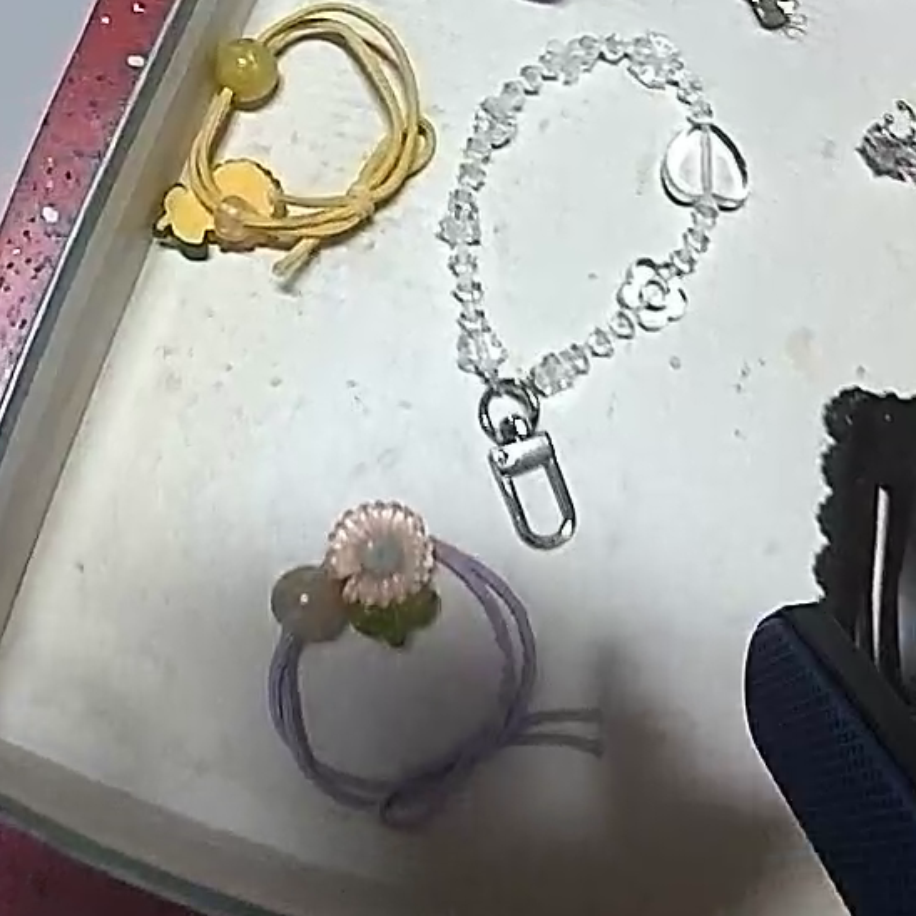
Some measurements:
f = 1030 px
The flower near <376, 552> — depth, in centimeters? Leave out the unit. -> 17.9
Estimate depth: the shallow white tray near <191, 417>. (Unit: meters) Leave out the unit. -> 0.198
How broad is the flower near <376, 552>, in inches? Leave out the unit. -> 0.8
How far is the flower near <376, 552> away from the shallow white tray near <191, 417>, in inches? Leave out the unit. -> 1.8
